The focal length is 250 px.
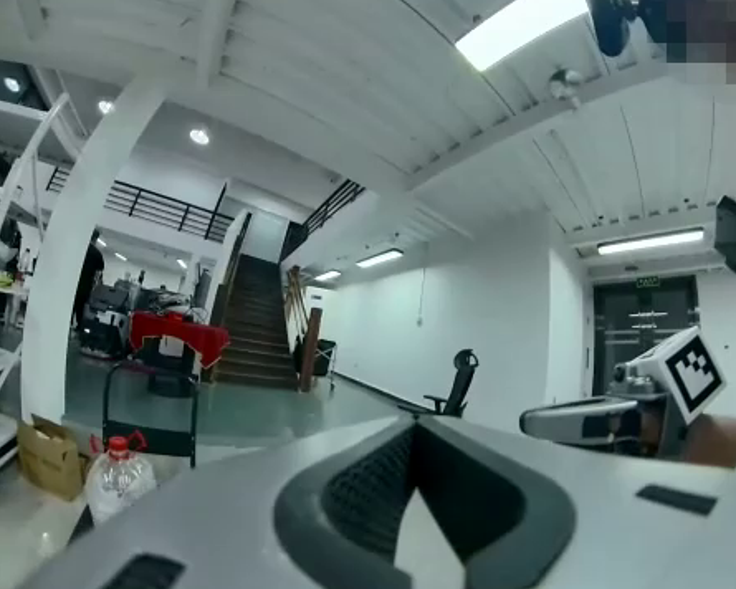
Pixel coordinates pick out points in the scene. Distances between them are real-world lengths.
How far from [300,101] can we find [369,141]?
0.680 meters

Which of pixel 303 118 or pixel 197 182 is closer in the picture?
pixel 303 118

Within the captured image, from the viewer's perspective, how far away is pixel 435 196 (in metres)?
2.559

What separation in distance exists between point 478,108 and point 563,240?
2.121m

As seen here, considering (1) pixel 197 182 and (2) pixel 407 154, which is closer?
(2) pixel 407 154

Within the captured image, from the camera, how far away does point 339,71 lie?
1.421 metres

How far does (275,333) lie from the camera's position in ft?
15.029

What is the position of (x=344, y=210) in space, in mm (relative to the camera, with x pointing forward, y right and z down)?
(3771, -377, -1279)

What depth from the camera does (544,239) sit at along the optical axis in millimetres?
2228

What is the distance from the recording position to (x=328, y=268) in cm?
590.8

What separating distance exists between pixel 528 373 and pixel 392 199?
226.5 cm

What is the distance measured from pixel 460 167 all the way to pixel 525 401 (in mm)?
2299

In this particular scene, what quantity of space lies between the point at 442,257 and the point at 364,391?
261.1 cm

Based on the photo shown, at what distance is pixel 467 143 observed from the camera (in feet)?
5.784

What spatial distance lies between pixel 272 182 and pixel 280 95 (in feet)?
19.072

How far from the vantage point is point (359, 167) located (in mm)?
2183

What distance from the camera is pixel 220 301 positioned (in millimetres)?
3223

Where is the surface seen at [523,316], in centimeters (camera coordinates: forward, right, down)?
(227.1, 160.8, 24.0)

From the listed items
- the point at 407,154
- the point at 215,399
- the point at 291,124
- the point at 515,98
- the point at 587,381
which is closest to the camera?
the point at 515,98

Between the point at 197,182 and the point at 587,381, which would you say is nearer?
the point at 587,381

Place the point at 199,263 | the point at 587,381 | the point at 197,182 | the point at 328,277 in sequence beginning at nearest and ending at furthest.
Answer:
the point at 587,381 < the point at 199,263 < the point at 328,277 < the point at 197,182

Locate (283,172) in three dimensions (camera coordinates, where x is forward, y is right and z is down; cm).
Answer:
(689.1, -254.0, -350.3)

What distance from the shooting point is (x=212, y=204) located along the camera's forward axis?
22.664ft
